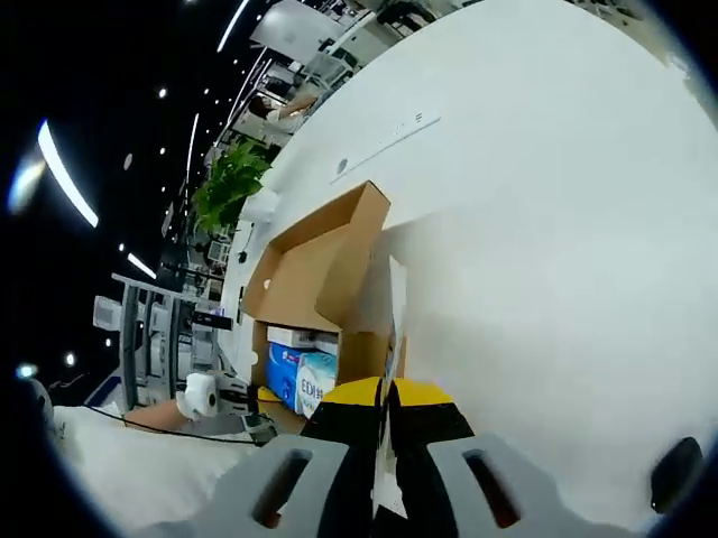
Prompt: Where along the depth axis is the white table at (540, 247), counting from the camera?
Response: Somewhere near 16.8 centimeters.

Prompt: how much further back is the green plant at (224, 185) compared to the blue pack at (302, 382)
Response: Around 32.6 centimeters deeper.

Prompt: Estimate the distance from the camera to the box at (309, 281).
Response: It's 30.2 centimeters away.

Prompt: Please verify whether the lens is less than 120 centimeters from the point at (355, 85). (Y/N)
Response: Y

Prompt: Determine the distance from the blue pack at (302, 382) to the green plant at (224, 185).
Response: ~66.1 centimeters

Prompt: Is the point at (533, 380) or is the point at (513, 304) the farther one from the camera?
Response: It would be the point at (513, 304).

